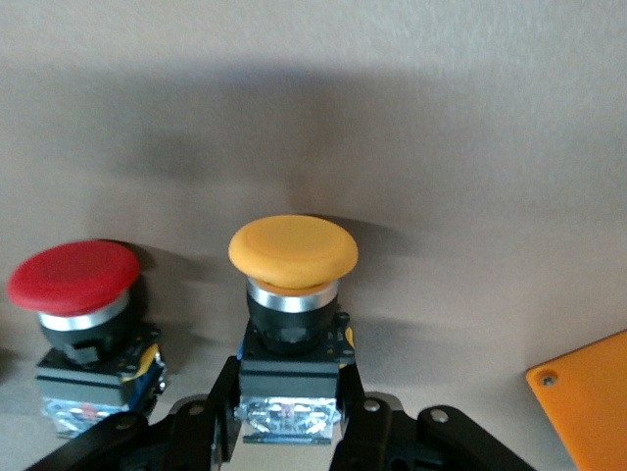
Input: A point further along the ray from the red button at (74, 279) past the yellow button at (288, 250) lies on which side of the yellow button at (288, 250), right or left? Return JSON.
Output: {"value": "right"}
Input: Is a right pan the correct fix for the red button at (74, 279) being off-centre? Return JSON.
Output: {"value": "no"}
